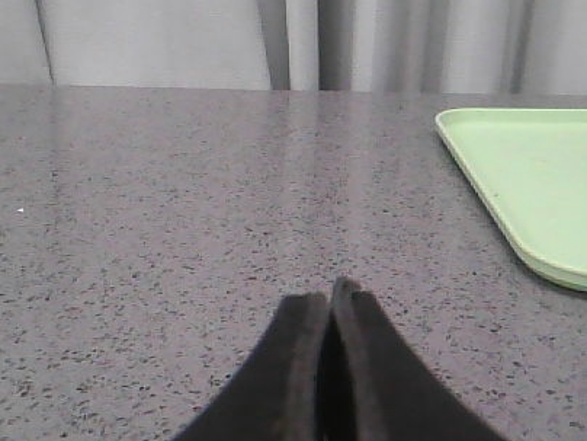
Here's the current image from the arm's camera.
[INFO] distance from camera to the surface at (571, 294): 32 centimeters.
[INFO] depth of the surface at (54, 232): 37 centimeters.
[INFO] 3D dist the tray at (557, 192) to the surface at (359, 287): 17 centimeters.
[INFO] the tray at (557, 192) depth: 42 centimeters.
